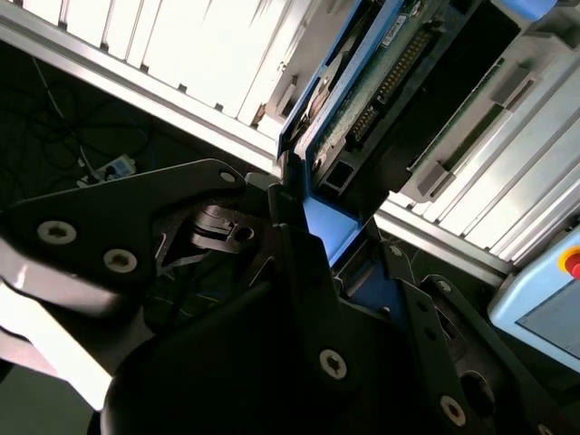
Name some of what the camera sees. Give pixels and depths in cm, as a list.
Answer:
- disk (386, 77): 11.5 cm

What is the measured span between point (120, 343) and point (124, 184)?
0.039 meters

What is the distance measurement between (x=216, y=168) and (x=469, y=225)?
39.5 cm

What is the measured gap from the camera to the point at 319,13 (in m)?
0.311

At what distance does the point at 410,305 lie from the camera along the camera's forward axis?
3.77 inches

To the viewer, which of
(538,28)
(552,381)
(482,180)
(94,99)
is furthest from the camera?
(552,381)

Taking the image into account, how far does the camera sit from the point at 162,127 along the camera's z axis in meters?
1.222

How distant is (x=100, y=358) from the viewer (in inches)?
2.41

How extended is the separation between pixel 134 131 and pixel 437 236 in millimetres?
1115

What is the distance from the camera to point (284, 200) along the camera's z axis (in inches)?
4.47

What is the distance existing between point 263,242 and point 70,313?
52 mm

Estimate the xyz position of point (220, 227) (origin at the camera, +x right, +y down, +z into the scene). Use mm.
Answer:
(-20, 3, 107)

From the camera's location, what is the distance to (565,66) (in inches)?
13.13

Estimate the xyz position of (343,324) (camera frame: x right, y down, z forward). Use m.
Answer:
(0.012, 0.023, 0.076)

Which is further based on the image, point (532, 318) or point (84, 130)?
point (84, 130)

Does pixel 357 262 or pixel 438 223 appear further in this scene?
pixel 438 223

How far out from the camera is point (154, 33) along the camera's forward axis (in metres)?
0.330

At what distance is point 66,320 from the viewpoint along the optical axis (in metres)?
0.064
